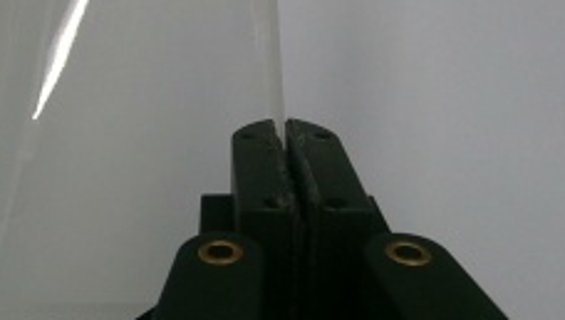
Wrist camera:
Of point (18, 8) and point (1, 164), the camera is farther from point (18, 8).
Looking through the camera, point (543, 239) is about 6 inches away.
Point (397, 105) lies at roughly 7 inches from the camera.
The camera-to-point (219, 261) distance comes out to 3 inches.
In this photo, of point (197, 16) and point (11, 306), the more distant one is point (197, 16).
